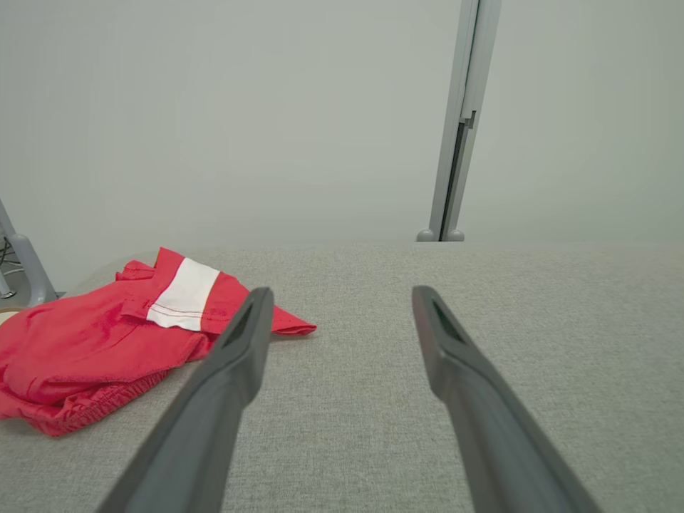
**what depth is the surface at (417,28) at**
It's roughly 64.8 centimeters from the lens.

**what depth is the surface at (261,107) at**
It's roughly 70.9 centimeters from the lens.

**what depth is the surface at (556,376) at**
It's roughly 26.9 centimeters from the lens.

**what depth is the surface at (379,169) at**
It's roughly 77.5 centimeters from the lens.

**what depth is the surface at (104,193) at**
It's roughly 78.4 centimeters from the lens.

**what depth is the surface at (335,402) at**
It's roughly 25.4 centimeters from the lens.

